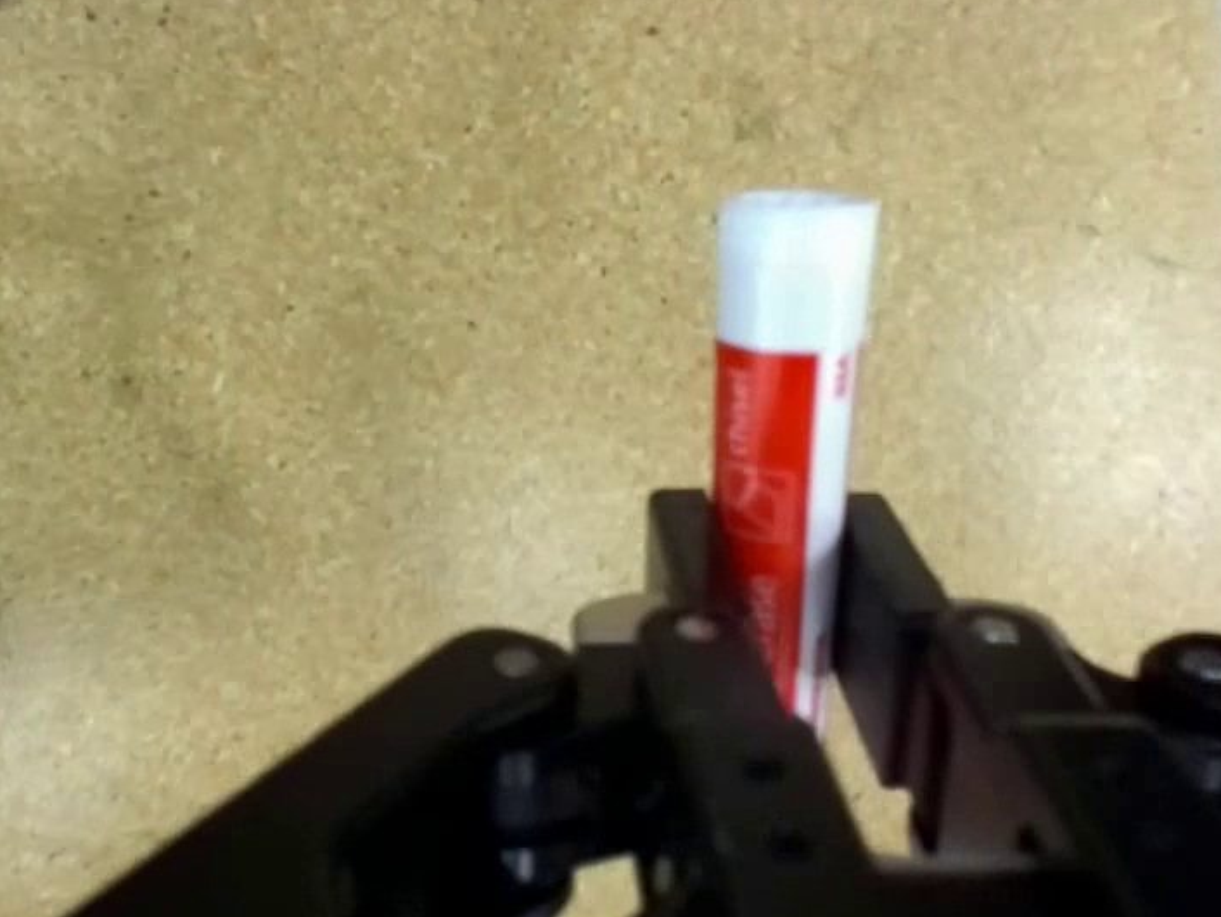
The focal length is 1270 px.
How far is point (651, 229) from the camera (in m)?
0.283
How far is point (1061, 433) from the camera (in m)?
0.313
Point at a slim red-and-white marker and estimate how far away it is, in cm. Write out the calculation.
Position in the image: (799, 234)
Endpoints: (715, 447), (847, 461)
Apparent span = √((847 − 715)² + (461 − 447)²) = 133 px
True span ≈ 1.6 cm
Depth = focal length × true span ÷ apparent span = 1270 × 1.6 ÷ 133 = 15.3 cm
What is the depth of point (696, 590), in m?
0.138
